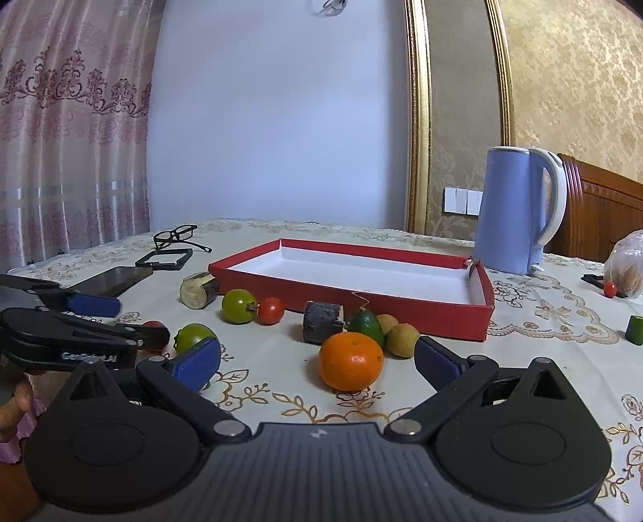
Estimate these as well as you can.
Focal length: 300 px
If the photo were rotated 180 degrees, which side of the small red tomato seen at (271,308) would the blue kettle be on, right or left?
left
From the viewpoint of someone looking back toward the camera, is the blue kettle right of the small red tomato seen at (271,308)?
no
Sweeping a ruler's edge top-to-bottom across the picture, which object does it meet first, the small red tomato seen at (271,308) or the blue kettle?
the blue kettle
